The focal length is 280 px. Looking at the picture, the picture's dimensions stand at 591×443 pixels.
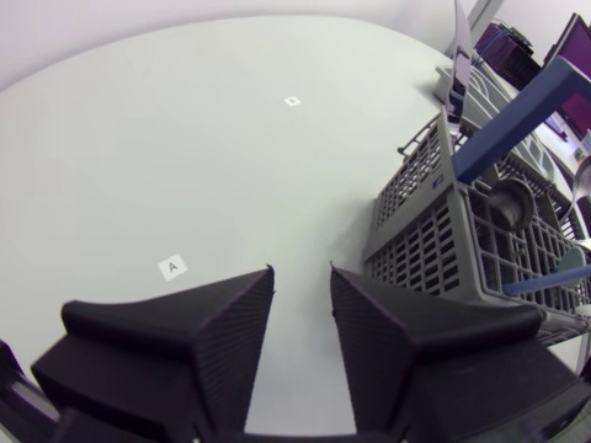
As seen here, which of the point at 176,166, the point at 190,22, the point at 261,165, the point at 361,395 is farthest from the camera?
the point at 190,22

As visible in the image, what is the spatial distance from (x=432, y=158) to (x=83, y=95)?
365mm

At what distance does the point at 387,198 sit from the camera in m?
0.233

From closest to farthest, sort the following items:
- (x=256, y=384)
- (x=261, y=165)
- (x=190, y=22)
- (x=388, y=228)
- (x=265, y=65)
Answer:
1. (x=256, y=384)
2. (x=388, y=228)
3. (x=261, y=165)
4. (x=265, y=65)
5. (x=190, y=22)

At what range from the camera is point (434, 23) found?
88.1 cm

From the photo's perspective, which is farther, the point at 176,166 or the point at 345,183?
the point at 345,183

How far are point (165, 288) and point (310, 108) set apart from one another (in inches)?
10.01

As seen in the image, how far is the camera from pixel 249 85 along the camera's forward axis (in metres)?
0.309

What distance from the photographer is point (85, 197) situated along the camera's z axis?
186 mm

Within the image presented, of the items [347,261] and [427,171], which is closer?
[427,171]

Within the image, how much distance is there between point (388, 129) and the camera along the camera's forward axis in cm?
34.1

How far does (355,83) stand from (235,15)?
28.7 cm

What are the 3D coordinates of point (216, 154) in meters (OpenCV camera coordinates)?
(-0.073, -0.061, 0.244)

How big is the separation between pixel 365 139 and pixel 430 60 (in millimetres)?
507

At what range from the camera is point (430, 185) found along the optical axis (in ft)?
0.511

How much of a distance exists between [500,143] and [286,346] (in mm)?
181

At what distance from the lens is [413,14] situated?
2.470 feet

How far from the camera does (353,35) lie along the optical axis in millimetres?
507

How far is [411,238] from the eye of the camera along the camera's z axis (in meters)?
0.166

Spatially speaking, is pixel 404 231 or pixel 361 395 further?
pixel 404 231

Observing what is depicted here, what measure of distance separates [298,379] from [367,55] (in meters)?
0.535

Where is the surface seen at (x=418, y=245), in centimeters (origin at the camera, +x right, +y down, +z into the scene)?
(7.4, 1.6, 15.9)

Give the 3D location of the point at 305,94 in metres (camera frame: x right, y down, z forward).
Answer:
(0.013, -0.162, 0.329)
